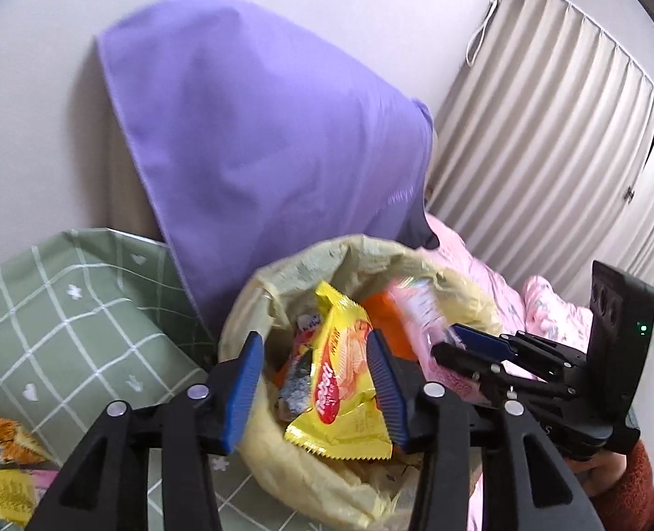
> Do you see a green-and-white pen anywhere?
nope
> Which has the larger depth value, point column 135, row 173 or point column 327, row 121?
point column 327, row 121
> Find the depth of the yellow trash bag at pixel column 458, row 281. Give it in centimetres.
23.6
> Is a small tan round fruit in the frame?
nope
> What distance separates point column 475, row 166 from point column 300, row 394, in centimetres?
194.3
> how far away is the purple pillow at pixel column 270, row 139 from the camera in this shot
Give it in centimetres.
22.7
> Point to a pink wrapper, then give the depth in centimetres.
column 417, row 304, 22.5 cm
> Depth reading at the yellow wafer wrapper at pixel column 343, row 381, in centimetres?
16.9
